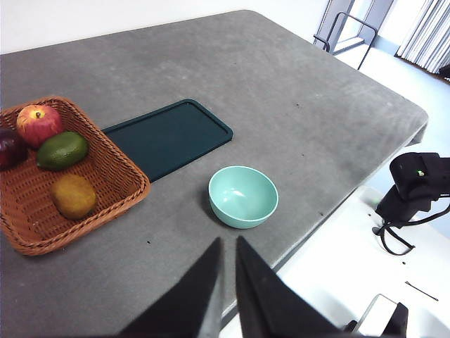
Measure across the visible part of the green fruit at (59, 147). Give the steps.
Physical size ≈ 5.5 cm
Edge pixels: (53, 136), (69, 166)
Apparent size = √((69 − 53)² + (166 − 136)²) = 34 px
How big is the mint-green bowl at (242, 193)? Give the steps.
Physical size ≈ 11.9 cm
Edge pixels: (209, 197), (278, 197)
Apparent size = 278 − 209 = 69 px
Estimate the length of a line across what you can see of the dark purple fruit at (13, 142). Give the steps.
Physical size ≈ 5.7 cm
Edge pixels: (13, 130), (13, 165)
Apparent size = 165 − 130 = 35 px
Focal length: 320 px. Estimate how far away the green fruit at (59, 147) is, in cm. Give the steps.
Distance = focal length × physical size ÷ apparent size = 320 × 5.5 ÷ 34 = 51.8 cm
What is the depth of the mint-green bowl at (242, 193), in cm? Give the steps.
Distance = focal length × physical size ÷ apparent size = 320 × 11.9 ÷ 69 = 55.2 cm
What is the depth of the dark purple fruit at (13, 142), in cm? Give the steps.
Distance = focal length × physical size ÷ apparent size = 320 × 5.7 ÷ 35 = 52.1 cm
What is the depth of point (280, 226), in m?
0.572
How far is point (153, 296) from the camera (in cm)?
44.6
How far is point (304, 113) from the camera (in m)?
0.839
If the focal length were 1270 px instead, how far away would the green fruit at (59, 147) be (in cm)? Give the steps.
Distance = focal length × physical size ÷ apparent size = 1270 × 5.5 ÷ 34 = 205.4 cm
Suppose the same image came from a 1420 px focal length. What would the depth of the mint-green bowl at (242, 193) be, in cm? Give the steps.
Distance = focal length × physical size ÷ apparent size = 1420 × 11.9 ÷ 69 = 244.9 cm
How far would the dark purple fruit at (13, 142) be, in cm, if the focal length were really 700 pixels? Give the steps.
Distance = focal length × physical size ÷ apparent size = 700 × 5.7 ÷ 35 = 114.0 cm
